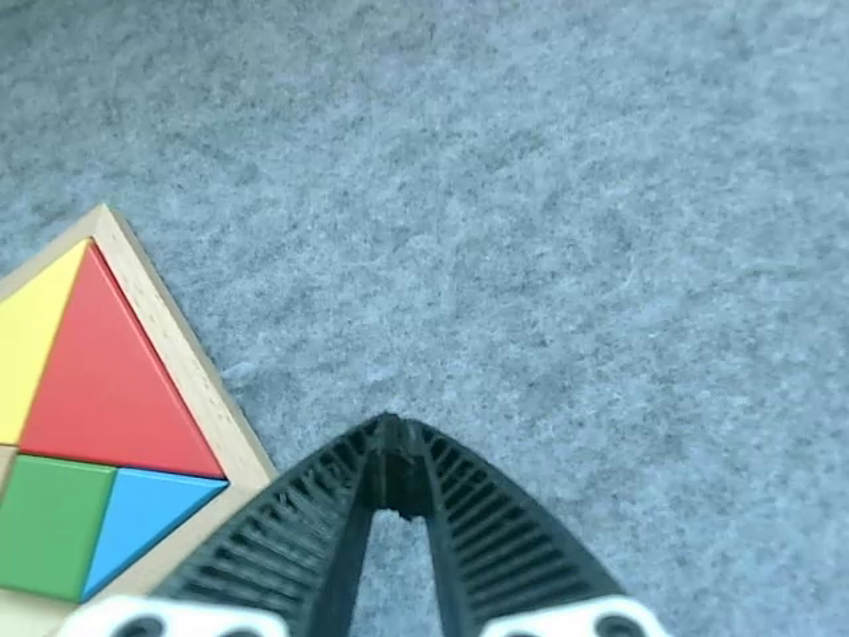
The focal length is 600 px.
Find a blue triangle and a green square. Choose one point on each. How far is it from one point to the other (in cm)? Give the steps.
Blue triangle: pixel (151, 503), depth ≈ 16.0 cm
Green square: pixel (55, 500), depth ≈ 16.6 cm
Difference across the image ≈ 3.0 cm
Depth difference = 16.6 − 16.0 = 0.6 cm
Straight-line distance = √(difference across the image² + depth difference²) = √(3.0² + 0.6²) = 3.1 cm
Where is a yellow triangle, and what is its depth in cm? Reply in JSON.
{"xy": [31, 312], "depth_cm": 19.3}
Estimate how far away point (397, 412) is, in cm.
16.4
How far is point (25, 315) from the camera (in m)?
0.19
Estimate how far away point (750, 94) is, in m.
0.17
